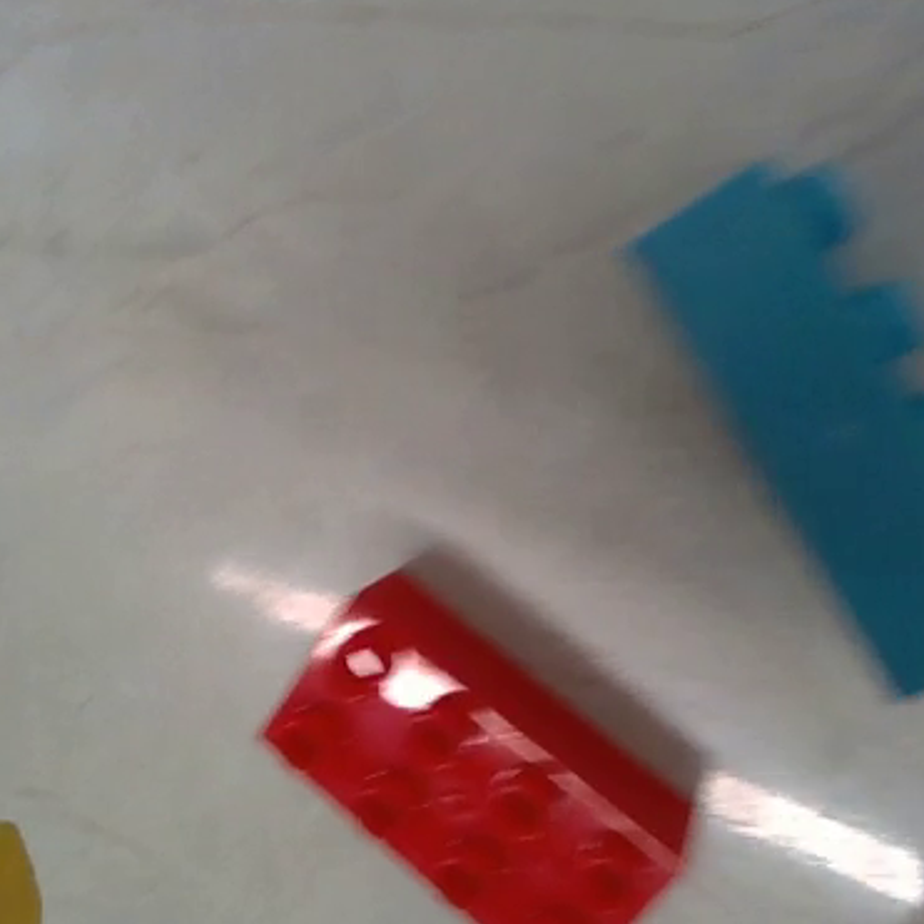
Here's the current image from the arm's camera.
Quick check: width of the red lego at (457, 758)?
3.4 centimeters wide.

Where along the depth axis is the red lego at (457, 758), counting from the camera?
The depth is 14.7 centimeters.

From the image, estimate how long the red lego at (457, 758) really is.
Best guess, 6.3 centimeters.

